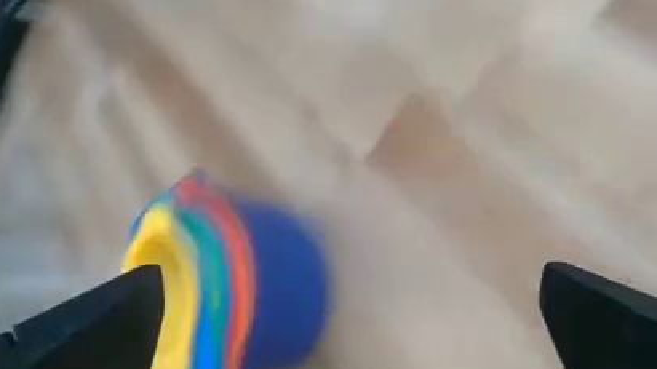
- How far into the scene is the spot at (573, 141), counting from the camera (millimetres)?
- I'd estimate 178 mm.
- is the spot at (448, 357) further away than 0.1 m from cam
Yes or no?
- Yes.
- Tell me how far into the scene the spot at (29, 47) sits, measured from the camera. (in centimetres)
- It's 55.0 cm away.
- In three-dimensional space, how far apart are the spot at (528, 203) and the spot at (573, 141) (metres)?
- My estimate is 0.025 m.
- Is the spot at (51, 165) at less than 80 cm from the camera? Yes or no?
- Yes.
